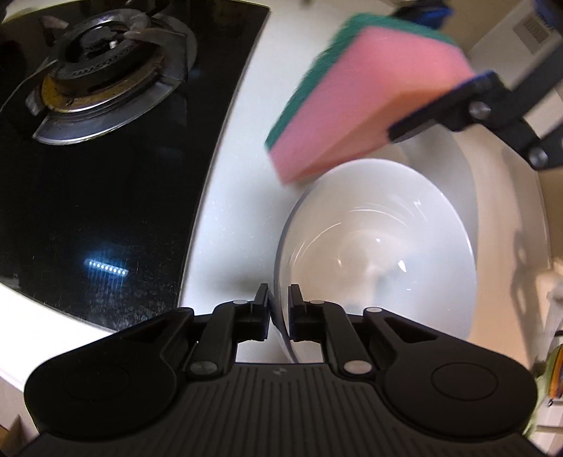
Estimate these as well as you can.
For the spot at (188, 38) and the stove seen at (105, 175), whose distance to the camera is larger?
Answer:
the spot at (188, 38)
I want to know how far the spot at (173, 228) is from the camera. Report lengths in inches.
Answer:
roughly 6.9 inches
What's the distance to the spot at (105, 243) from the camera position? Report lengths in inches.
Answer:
roughly 6.2 inches
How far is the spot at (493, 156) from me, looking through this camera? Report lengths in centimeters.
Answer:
roughly 34.1 centimeters
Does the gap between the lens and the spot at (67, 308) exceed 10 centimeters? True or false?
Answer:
true
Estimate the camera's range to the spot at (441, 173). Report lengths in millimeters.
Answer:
roughly 278 millimeters
